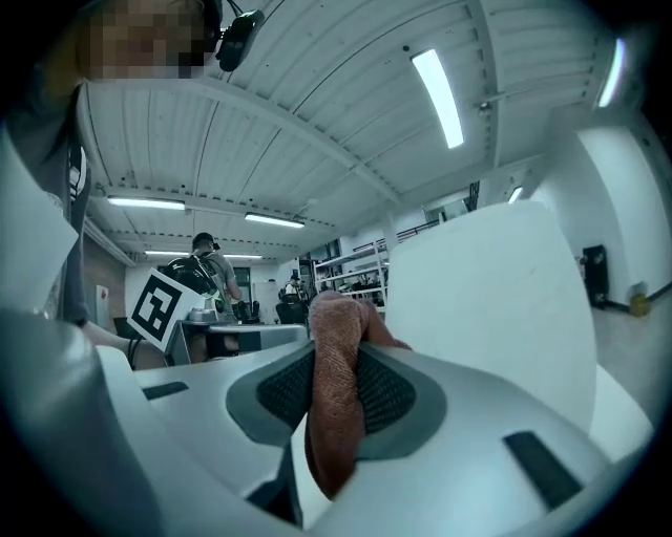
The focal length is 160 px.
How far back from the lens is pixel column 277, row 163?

1880 mm

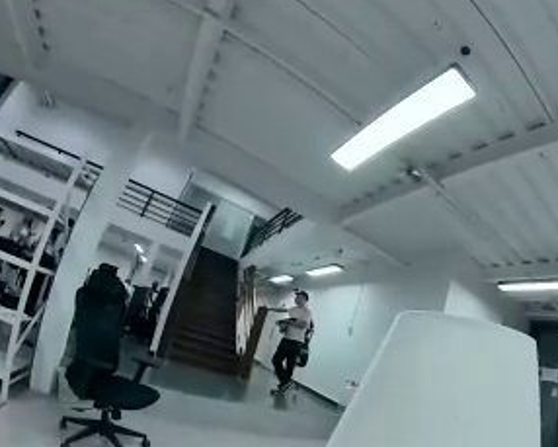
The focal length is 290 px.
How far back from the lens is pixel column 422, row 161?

2384 mm

